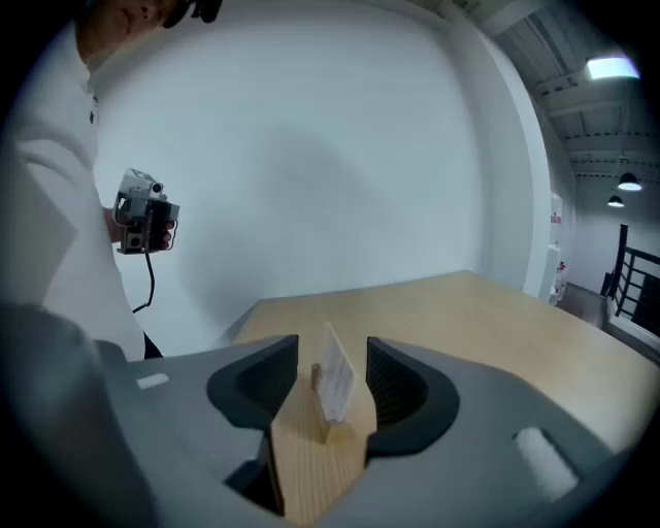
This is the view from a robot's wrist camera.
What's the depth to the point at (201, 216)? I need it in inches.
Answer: 17.5
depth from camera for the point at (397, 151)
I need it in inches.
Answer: 19.1
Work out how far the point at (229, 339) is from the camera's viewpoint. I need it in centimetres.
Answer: 55.9
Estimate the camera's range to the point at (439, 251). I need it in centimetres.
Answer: 59.9
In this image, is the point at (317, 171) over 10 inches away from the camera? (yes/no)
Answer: yes
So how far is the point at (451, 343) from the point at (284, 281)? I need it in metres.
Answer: 0.518
